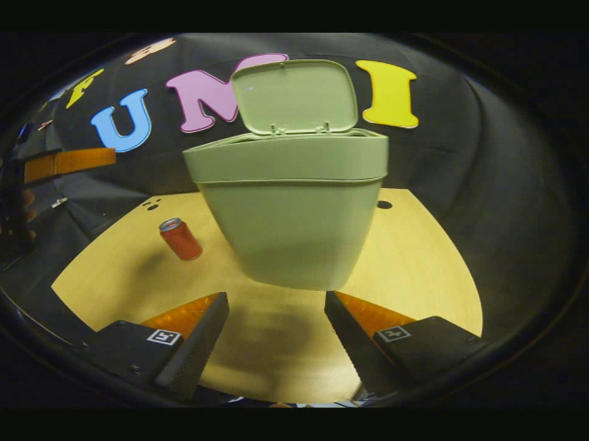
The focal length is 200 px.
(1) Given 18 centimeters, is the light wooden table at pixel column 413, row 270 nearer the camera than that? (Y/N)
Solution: N
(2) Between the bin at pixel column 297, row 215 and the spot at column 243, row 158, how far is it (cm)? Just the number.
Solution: 8.5
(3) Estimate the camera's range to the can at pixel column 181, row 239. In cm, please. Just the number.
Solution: 37.1
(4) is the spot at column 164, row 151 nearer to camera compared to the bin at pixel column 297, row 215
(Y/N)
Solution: N
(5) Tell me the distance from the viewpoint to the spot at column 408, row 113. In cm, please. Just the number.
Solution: 40.0
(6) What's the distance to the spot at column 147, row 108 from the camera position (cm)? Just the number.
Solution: 38.7
